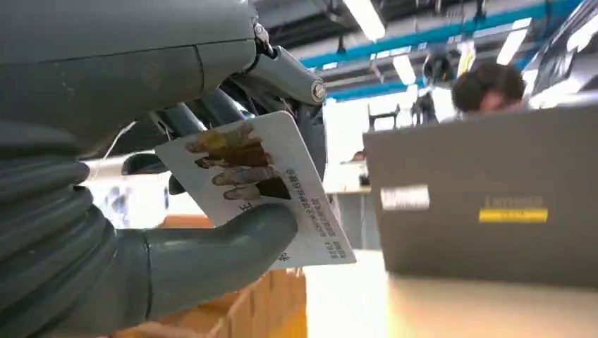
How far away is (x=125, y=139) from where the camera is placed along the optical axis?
0.743 meters

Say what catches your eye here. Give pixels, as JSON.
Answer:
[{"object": "white card", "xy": [264, 187]}]
